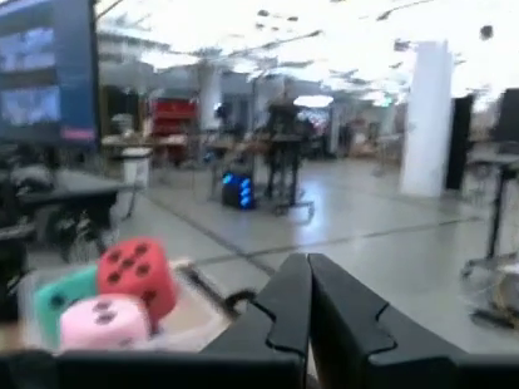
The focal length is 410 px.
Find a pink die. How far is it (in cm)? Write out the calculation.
Pixel: (105, 324)
Opposite edges: (60, 322), (148, 322)
Apparent size = 148 − 60 = 88 px
Real size ≈ 8.2 cm
Depth = focal length × real size / apparent size = 410 × 8.2 / 88 = 38.2 cm
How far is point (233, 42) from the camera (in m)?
6.093
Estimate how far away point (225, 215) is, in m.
4.909
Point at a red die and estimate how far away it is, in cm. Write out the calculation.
Pixel: (133, 265)
Opposite edges: (104, 253), (176, 293)
Apparent size = √((176 − 104)² + (293 − 253)²) = 82 px
Real size ≈ 10.0 cm
Depth = focal length × real size / apparent size = 410 × 10.0 / 82 = 50.0 cm
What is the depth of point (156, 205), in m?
5.243
